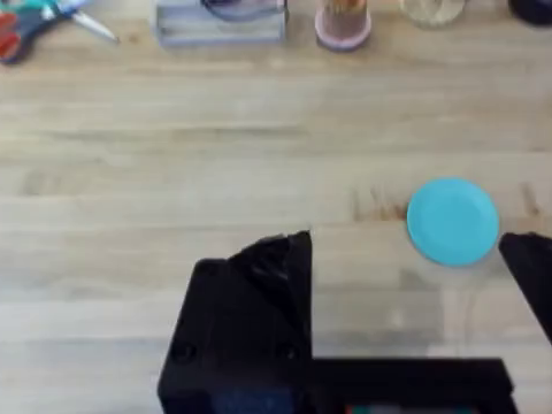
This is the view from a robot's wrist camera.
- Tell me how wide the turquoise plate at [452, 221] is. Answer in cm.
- About 12 centimetres, judging by the image.
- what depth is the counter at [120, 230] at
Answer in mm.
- The counter at [120, 230] sits about 539 millimetres away.
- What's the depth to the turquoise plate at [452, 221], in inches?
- 21 inches.
